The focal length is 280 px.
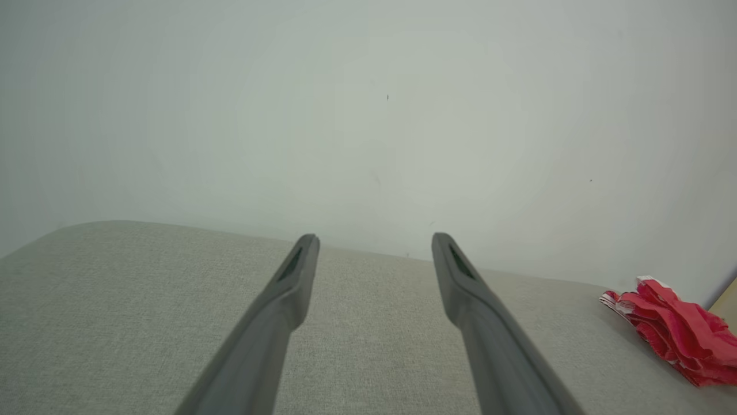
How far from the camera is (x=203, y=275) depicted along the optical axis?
306 millimetres

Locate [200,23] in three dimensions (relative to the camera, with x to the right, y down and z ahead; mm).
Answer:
(-289, -335, 466)

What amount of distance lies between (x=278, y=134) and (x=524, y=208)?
609 millimetres

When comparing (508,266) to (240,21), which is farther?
(508,266)

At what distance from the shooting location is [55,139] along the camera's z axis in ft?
1.62

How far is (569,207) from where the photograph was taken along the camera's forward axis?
728 mm

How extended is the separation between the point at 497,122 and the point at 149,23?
0.68m

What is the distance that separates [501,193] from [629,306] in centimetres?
34.4

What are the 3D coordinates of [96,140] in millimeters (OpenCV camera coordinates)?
(-513, -148, 505)

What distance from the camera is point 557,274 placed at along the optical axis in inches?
31.95

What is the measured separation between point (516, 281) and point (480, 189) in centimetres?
25.2

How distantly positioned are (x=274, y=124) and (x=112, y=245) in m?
0.33

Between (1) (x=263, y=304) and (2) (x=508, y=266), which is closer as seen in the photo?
(1) (x=263, y=304)

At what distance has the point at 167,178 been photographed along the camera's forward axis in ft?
1.81

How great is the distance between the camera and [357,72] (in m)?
0.54

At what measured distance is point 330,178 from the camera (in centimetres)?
60.1

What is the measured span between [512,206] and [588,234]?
0.915 feet

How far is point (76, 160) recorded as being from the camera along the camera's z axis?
51.3 centimetres

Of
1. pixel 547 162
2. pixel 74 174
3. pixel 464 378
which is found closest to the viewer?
pixel 464 378

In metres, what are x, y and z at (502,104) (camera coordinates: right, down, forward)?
(0.289, -0.250, 0.604)

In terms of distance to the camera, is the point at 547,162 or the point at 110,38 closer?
the point at 110,38

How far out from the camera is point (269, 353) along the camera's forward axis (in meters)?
0.06

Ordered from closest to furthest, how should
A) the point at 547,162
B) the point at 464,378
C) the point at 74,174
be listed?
the point at 464,378 < the point at 74,174 < the point at 547,162
